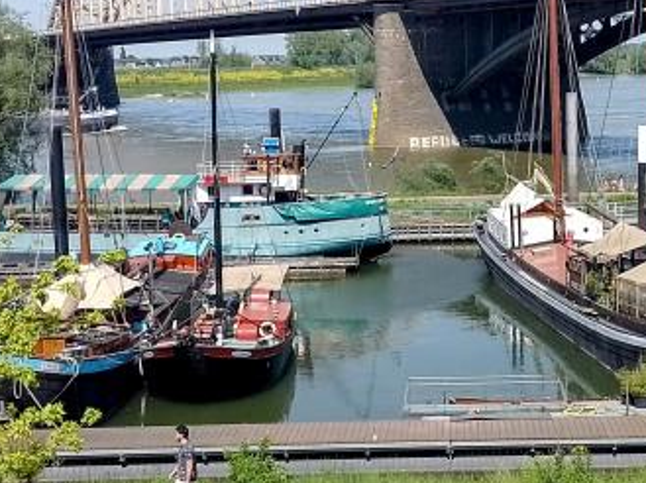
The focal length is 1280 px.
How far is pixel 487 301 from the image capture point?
4567 cm

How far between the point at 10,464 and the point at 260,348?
20341 millimetres

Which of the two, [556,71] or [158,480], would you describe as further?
[556,71]

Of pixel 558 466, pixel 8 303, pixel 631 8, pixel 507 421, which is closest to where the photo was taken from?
pixel 8 303

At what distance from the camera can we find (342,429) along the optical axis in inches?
945

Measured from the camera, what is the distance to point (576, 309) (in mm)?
34621

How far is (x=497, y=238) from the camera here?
47.6m

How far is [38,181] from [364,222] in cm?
1498

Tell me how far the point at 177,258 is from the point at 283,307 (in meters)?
9.12

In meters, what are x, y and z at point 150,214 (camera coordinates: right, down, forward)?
(-7.61, -1.18, 57.80)

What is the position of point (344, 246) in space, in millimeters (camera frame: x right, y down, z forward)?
(893, 201, 52576)

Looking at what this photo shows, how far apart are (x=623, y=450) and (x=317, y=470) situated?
210 inches

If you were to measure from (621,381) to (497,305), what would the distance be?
15.6m

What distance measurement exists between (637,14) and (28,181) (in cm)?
3512

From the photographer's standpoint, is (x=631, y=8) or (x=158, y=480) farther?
(x=631, y=8)

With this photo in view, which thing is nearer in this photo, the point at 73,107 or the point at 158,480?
the point at 158,480

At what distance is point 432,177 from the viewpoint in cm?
7452

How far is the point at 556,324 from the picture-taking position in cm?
3745

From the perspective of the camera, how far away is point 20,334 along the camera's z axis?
1142 cm

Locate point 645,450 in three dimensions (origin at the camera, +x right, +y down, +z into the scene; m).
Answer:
(5.59, 3.64, 21.95)

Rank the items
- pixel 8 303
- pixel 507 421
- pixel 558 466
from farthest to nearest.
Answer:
1. pixel 507 421
2. pixel 558 466
3. pixel 8 303

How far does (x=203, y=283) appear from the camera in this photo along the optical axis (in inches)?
1574

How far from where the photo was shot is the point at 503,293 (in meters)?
45.8
